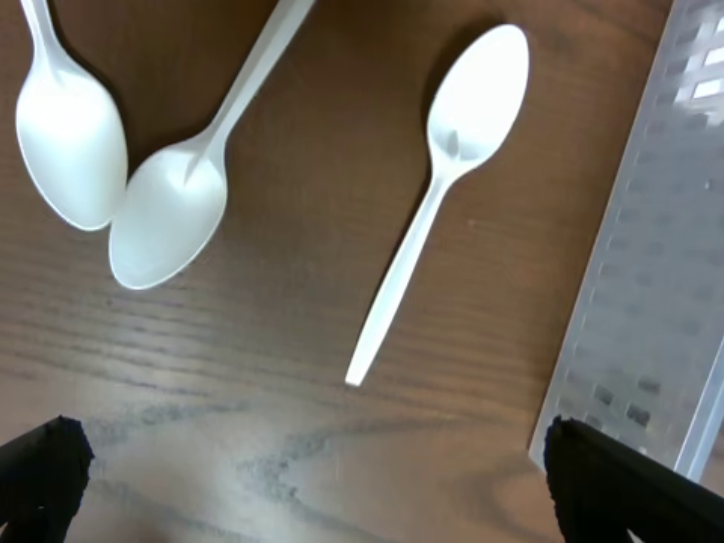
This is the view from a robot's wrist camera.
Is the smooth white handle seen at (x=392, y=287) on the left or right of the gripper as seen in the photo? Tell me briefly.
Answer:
right
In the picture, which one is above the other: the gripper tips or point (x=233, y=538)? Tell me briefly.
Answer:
The gripper tips appear above point (x=233, y=538) in the picture.
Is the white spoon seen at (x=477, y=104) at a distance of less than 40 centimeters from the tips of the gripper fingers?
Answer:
yes
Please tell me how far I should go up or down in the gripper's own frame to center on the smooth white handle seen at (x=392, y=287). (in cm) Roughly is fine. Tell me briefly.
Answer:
Move the gripper 3 centimeters down.
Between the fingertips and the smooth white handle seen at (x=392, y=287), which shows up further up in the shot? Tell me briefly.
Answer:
The smooth white handle seen at (x=392, y=287) is further up in the shot.
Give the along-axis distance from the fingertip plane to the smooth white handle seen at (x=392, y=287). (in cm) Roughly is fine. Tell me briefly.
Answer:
Looks like 13 centimeters.
